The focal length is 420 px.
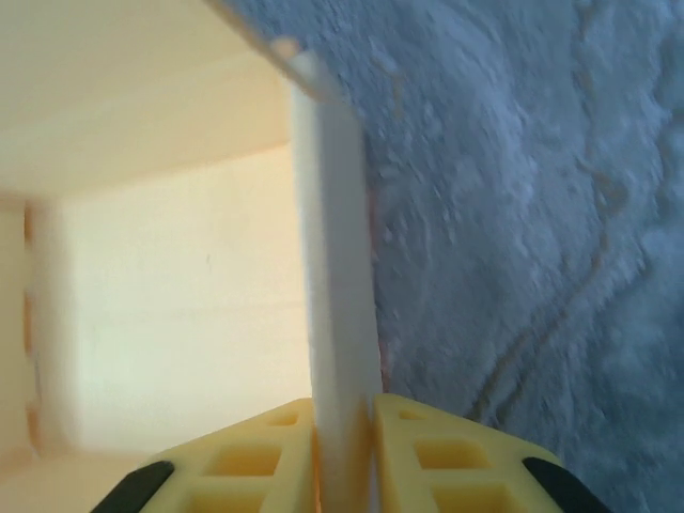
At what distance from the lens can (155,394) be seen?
0.145 metres

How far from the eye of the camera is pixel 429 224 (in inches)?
4.50

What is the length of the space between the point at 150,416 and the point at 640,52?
18.0 centimetres

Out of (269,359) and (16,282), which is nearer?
(269,359)

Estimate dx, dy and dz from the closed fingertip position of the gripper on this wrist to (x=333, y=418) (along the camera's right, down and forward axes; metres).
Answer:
(-0.003, -0.004, -0.013)

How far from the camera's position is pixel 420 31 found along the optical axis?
0.390 ft

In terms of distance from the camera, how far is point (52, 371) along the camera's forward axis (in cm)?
16.5

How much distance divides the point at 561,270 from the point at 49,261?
0.182 meters

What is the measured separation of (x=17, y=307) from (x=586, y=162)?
0.206m

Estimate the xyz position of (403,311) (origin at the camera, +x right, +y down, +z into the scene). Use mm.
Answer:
(17, 15, 115)

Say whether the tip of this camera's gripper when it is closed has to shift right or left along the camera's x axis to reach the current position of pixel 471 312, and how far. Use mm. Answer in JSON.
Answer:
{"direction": "right", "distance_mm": 32}

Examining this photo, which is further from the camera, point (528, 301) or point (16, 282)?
point (16, 282)

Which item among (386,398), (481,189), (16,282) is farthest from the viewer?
(16,282)

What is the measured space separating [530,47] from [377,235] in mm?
63

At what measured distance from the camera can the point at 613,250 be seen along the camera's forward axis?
0.320 ft

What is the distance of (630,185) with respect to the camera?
9.7 cm

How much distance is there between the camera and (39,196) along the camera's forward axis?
16.2 centimetres

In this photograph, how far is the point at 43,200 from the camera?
0.543ft

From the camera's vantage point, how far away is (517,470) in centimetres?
6.0

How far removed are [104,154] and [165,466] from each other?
0.103 meters

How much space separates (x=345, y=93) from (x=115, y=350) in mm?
122

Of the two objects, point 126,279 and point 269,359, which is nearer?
point 269,359

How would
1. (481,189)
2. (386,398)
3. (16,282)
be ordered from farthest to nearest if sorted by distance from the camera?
(16,282)
(481,189)
(386,398)

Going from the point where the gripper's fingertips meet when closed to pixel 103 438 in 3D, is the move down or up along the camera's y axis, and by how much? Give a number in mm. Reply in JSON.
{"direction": "down", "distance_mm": 33}

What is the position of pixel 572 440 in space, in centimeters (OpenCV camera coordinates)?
(5.4, 4.4, 9.8)

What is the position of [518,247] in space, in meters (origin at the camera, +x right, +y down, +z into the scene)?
(0.044, -0.002, 0.105)

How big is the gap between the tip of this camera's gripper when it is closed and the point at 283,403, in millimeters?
39
